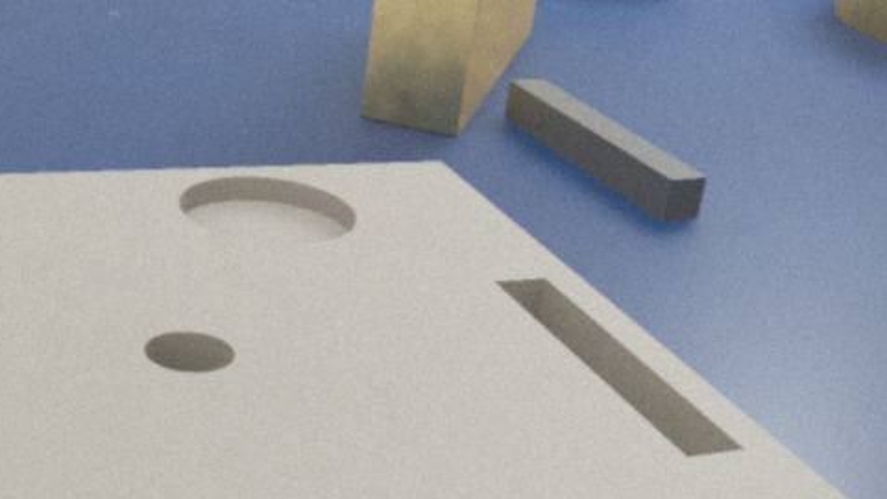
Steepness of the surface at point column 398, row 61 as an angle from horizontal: 90°
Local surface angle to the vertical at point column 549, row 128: 0°
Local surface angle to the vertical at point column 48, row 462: 90°
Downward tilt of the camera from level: 22°
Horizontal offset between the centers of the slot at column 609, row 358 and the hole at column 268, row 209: 0.07 m
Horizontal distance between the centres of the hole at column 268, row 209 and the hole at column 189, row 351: 0.06 m
